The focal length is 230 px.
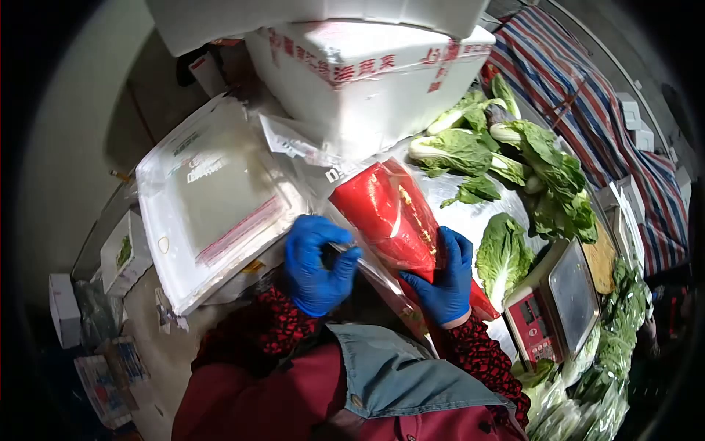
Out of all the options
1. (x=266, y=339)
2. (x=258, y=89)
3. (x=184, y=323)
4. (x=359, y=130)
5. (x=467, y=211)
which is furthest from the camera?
(x=184, y=323)

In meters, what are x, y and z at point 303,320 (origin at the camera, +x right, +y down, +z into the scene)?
(-0.073, 0.109, 0.262)

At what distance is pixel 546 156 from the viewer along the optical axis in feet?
1.509

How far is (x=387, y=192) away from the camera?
11.84 inches

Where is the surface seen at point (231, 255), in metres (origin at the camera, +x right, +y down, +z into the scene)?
(-0.300, 0.050, 0.458)

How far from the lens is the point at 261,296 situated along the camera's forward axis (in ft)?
0.893

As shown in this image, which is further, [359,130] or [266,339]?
[359,130]

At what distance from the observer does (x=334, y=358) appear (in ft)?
0.766

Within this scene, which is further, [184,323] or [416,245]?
[184,323]

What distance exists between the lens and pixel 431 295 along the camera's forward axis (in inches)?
11.53

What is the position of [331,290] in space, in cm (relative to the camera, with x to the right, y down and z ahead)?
(-3.2, 6.0, 23.4)

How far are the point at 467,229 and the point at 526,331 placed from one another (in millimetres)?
345

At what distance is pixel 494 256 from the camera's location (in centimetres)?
52.8

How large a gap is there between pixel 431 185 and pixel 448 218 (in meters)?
0.101

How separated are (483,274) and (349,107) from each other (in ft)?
1.631

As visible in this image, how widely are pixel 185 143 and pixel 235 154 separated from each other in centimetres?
24.8

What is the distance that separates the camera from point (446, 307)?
0.934 ft

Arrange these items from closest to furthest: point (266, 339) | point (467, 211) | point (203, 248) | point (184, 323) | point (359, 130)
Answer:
point (266, 339) < point (359, 130) < point (203, 248) < point (467, 211) < point (184, 323)

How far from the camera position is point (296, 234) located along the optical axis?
0.709 feet

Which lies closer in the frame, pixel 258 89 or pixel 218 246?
pixel 218 246

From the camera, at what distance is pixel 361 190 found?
0.937 ft

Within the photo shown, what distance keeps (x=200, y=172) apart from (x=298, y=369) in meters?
0.610

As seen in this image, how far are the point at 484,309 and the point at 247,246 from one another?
495 mm
